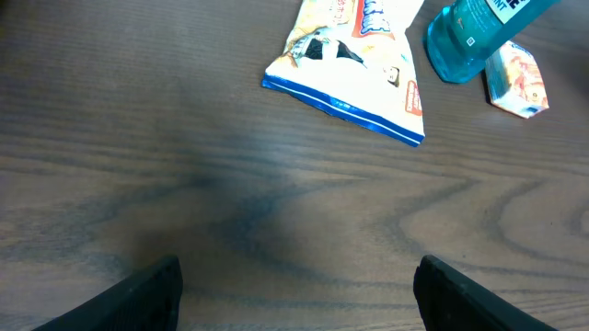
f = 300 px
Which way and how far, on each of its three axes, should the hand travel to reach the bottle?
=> 15.6cm right, 7.0cm up, 21.5cm forward.
